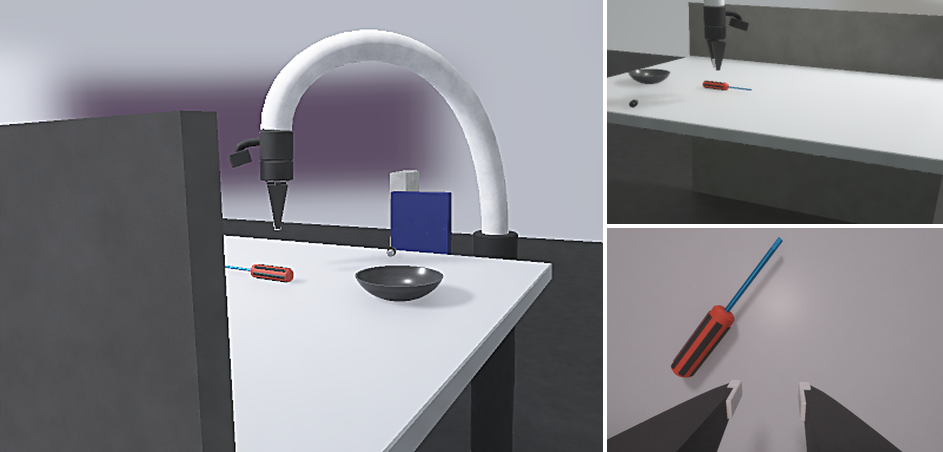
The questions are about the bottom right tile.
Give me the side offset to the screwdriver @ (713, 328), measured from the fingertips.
Measured left/right from the fingertips, the screwdriver @ (713, 328) sits 5.4 cm left.
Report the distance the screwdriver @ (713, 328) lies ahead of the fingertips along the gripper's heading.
The forward offset of the screwdriver @ (713, 328) from the gripper's fingertips along the gripper's pointing direction is 5.4 cm.
